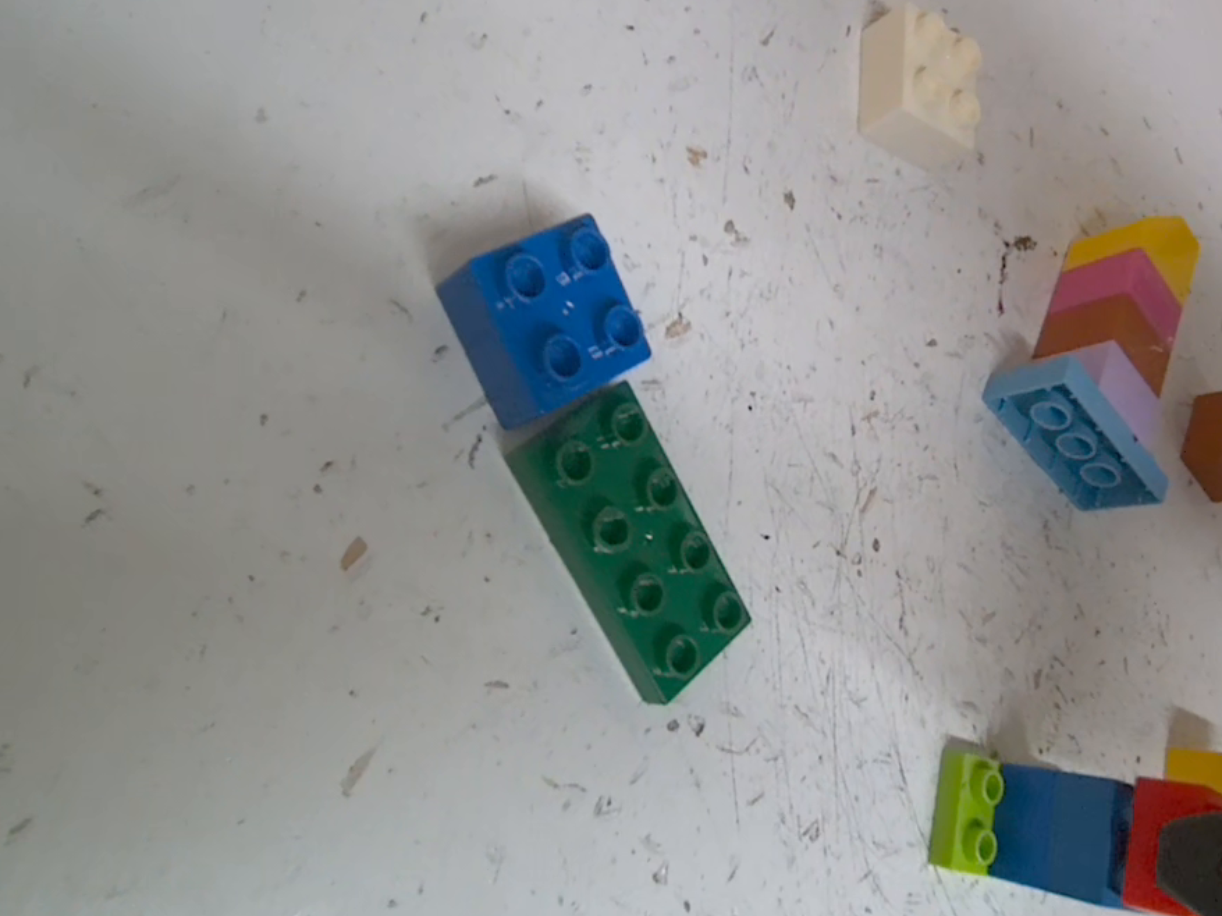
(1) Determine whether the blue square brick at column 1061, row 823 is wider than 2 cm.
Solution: yes
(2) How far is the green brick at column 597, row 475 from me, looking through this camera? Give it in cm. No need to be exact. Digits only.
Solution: 20
